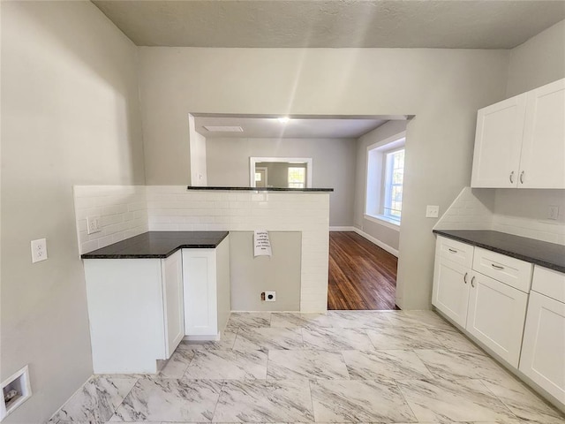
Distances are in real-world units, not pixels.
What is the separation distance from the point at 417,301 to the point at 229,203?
7.27 feet

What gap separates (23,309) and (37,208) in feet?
1.69

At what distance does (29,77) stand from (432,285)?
347 cm

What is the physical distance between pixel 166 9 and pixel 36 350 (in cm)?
228

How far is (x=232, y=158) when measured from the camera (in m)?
6.02

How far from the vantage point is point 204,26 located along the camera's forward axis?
6.08ft

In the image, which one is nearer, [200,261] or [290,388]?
[290,388]

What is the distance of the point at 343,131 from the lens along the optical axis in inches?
207

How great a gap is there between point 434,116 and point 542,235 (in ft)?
4.43

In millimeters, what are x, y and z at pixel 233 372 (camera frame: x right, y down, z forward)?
(-353, 1154, 1684)

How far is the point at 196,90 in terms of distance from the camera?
86.1 inches

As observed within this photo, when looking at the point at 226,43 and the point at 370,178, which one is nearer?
the point at 226,43

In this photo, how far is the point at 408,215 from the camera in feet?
7.93

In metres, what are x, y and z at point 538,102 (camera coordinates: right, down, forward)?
(1.85, -0.79, 1.68)

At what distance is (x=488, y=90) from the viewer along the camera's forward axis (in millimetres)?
2232

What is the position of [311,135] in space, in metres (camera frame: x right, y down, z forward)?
(0.71, -1.88, 5.75)

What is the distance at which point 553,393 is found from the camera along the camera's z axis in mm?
1358

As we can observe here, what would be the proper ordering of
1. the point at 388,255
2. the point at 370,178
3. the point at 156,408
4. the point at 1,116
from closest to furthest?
the point at 1,116
the point at 156,408
the point at 388,255
the point at 370,178

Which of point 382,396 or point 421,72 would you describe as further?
point 421,72

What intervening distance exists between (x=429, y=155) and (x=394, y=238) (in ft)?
7.97

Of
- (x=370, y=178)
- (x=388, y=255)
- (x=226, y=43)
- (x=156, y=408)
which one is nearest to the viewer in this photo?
(x=156, y=408)

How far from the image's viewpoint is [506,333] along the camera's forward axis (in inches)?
64.3

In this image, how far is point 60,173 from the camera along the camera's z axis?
137 centimetres
